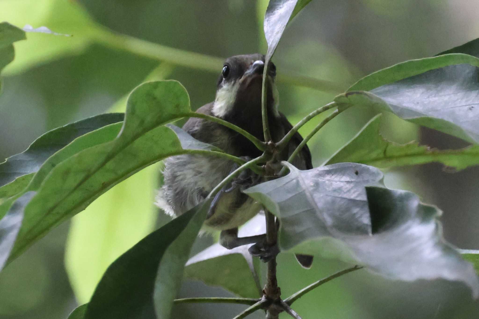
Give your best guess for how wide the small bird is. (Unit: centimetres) 5.3 cm.
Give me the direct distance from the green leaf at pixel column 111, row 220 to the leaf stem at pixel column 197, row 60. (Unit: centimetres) 8.8 cm.
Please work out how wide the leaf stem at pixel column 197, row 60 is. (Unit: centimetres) 0.7 cm.
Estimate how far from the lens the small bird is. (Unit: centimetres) 25.9 cm.
